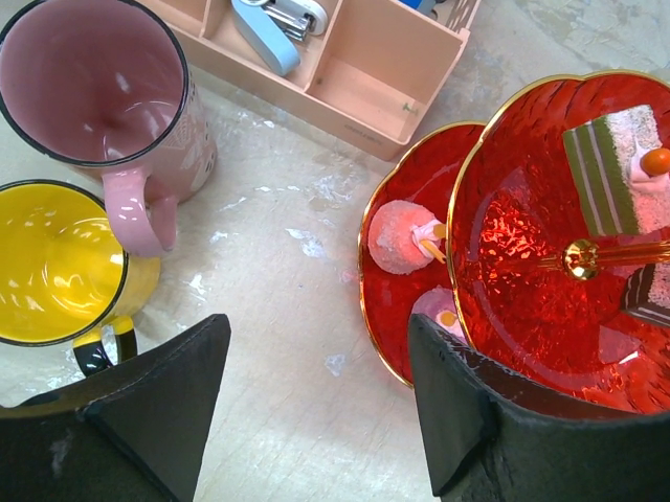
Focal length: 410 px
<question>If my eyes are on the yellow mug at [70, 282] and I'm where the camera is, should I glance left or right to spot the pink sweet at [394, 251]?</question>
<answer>right</answer>
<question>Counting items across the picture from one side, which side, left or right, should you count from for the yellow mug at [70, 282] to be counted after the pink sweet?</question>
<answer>right</answer>
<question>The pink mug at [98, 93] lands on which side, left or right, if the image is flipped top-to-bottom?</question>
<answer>left</answer>
